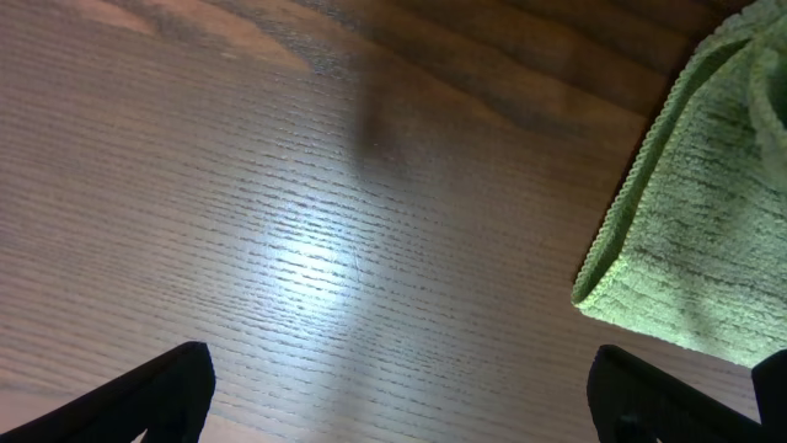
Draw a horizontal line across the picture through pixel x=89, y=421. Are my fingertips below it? no
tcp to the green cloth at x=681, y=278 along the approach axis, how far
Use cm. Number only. 5.4
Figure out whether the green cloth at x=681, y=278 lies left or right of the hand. right
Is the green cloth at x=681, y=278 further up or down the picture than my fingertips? up
